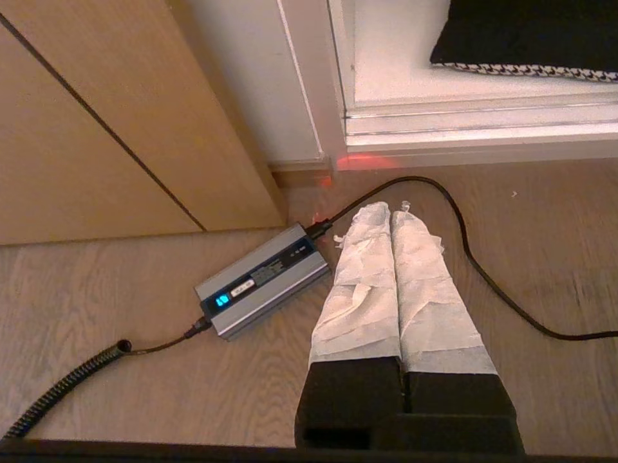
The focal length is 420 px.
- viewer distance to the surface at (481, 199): 0.799 metres
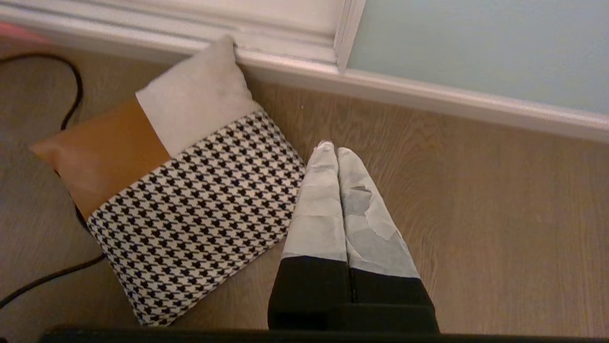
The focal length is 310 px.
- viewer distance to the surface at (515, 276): 0.674 metres
